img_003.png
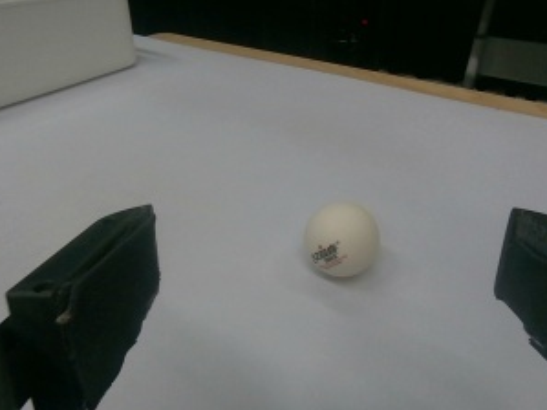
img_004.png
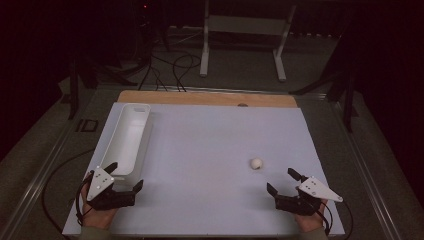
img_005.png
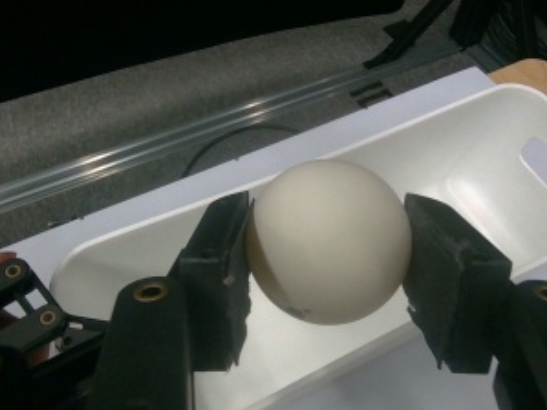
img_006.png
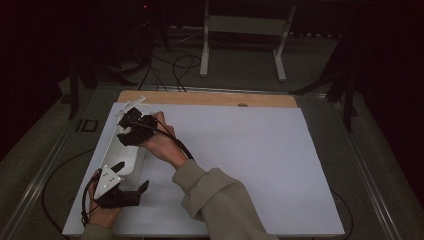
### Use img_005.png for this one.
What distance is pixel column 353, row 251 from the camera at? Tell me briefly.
Close to 0.084 m.

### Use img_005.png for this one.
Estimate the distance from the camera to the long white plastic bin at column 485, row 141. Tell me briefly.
About 0.260 m.

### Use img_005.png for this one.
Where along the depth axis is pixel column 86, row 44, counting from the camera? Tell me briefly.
About 1.065 m.

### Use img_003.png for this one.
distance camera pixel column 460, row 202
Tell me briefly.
Pixel column 460, row 202 sits about 0.272 m away.

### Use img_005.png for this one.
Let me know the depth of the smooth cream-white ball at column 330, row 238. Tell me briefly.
Maybe 0.084 m.

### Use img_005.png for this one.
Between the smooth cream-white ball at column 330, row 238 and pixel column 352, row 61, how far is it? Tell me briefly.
Somewhere around 1.416 m.

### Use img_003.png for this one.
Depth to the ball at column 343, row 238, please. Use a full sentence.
The camera is 0.195 m from the ball at column 343, row 238.

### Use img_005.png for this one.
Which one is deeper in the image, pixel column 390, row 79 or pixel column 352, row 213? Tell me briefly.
Farther: pixel column 390, row 79

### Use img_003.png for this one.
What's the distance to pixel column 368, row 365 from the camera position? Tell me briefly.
Depth: 0.178 m.

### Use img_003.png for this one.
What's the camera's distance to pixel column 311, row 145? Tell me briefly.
Maybe 0.341 m.

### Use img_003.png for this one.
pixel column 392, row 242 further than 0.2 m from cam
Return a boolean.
true

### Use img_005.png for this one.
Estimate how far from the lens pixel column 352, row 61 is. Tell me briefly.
Looks like 1.379 m.

